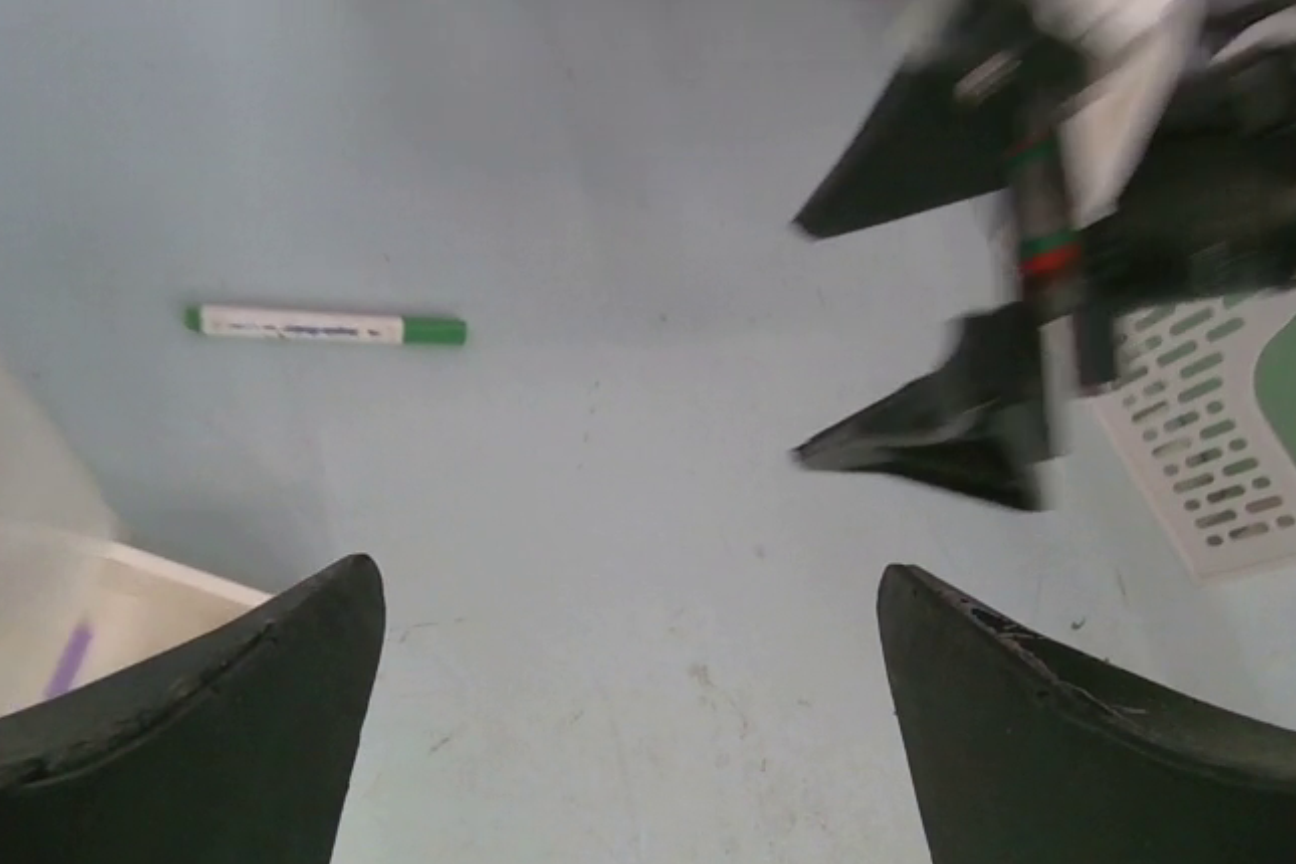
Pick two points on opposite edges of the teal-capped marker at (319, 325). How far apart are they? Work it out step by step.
Real size ~ 12.3 cm
Opposite edges: (185, 319), (466, 332)
Apparent size = sqrt((466 - 185)**2 + (332 - 319)**2) = 281 px
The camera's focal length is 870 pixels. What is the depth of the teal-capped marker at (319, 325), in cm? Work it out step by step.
Distance = focal length * real size / apparent size = 870 * 12.3 / 281 = 38.1 cm
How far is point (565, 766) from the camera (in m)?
0.376
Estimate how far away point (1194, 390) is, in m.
0.492
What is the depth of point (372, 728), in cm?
35.5
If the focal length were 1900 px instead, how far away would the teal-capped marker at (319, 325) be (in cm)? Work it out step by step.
Distance = focal length * real size / apparent size = 1900 * 12.3 / 281 = 83.2 cm
